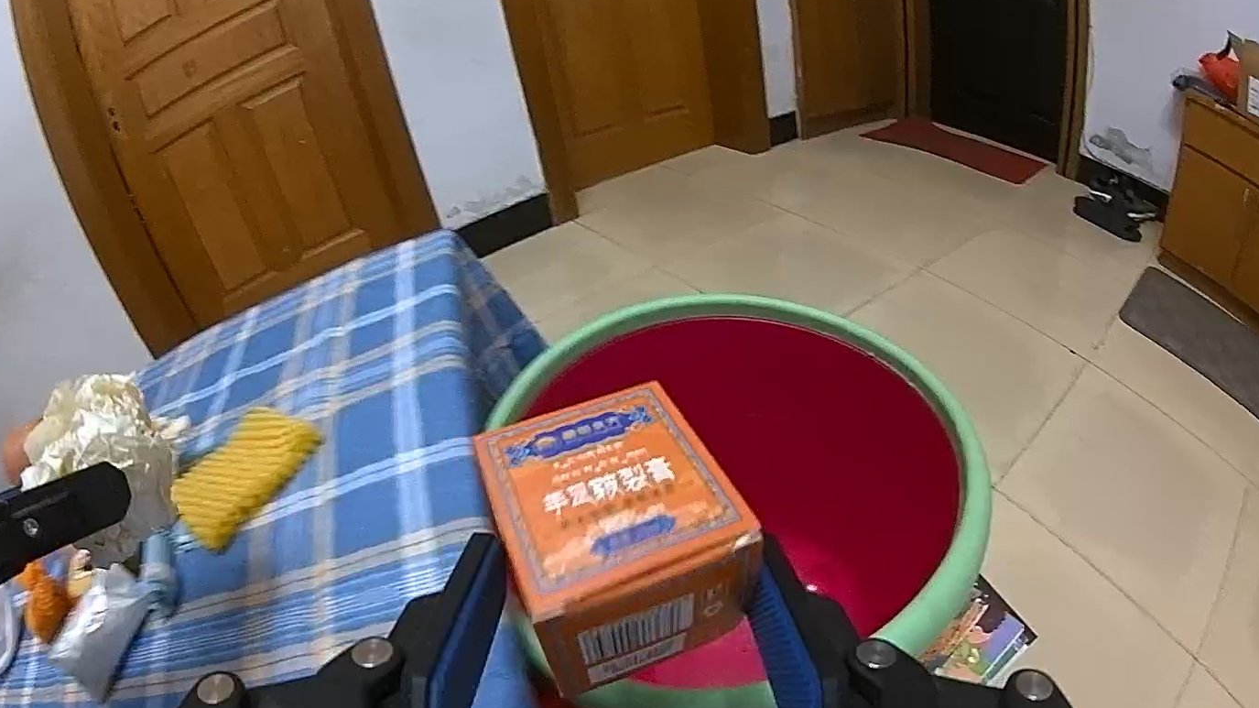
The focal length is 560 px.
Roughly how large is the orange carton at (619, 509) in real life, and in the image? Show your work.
True size ≈ 5.9 cm
Edge pixels: (578, 404), (677, 655)
Size in the image = √((677 − 578)² + (655 − 404)²) = 270 px
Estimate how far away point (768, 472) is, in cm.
39.8
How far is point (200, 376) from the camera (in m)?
0.357
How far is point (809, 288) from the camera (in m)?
1.297
